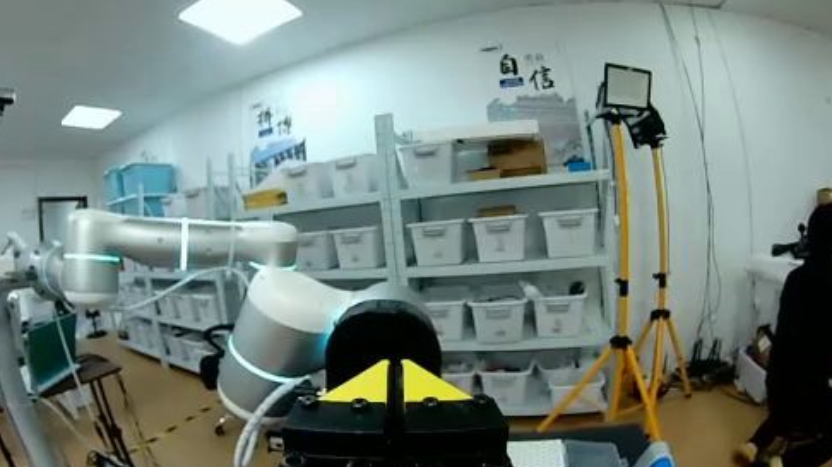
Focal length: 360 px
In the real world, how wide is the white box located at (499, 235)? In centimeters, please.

24

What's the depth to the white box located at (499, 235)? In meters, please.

1.74

